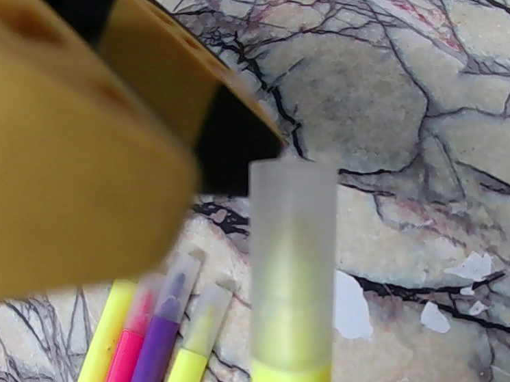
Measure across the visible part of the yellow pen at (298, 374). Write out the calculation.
Real span ≈ 1.4 cm
Edge pixels: (251, 374), (330, 374)
Apparent span = 330 − 251 = 79 px
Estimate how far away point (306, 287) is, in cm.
7.5
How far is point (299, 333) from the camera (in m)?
0.075
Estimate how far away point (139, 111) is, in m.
0.048
